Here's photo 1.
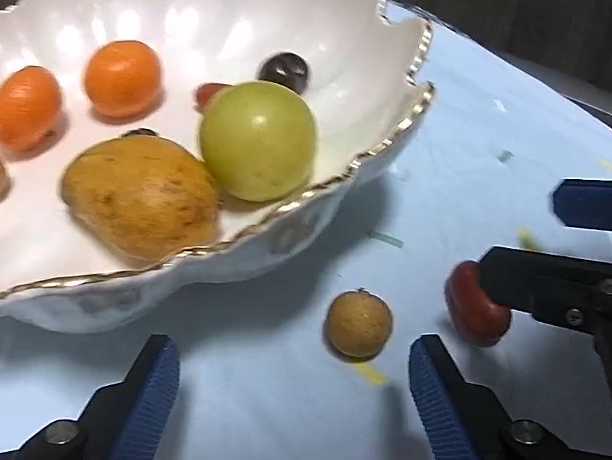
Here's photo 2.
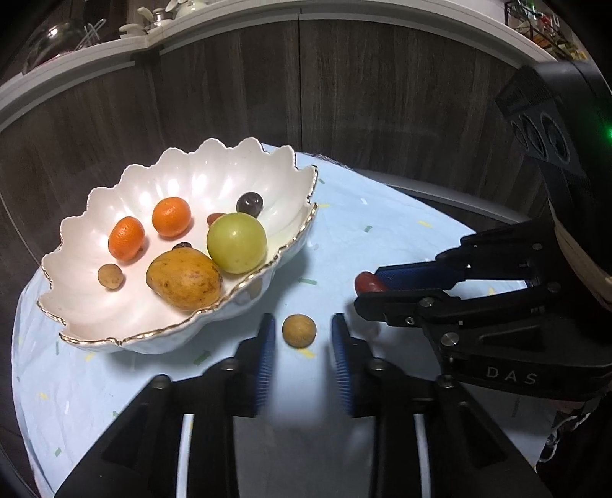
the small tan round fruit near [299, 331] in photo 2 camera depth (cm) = 14.6
